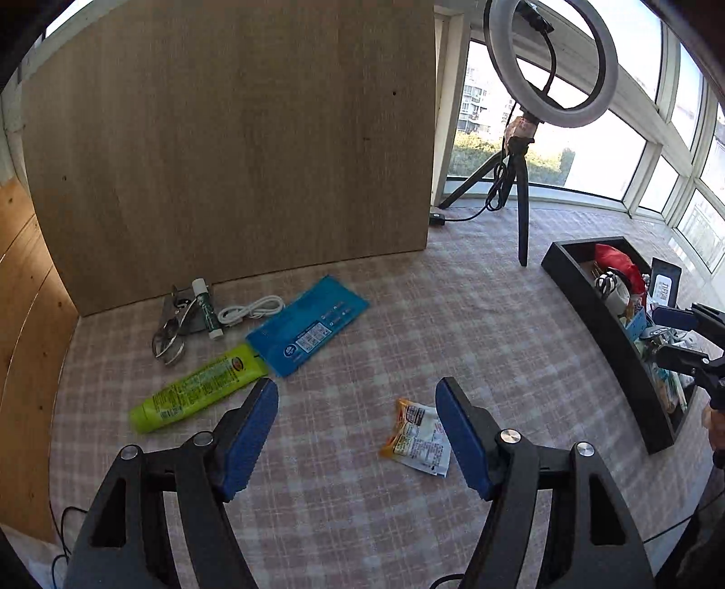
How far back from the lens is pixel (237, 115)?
8.1 in

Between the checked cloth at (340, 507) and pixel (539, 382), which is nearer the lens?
The checked cloth at (340, 507)

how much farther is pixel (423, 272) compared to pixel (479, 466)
10.7 in

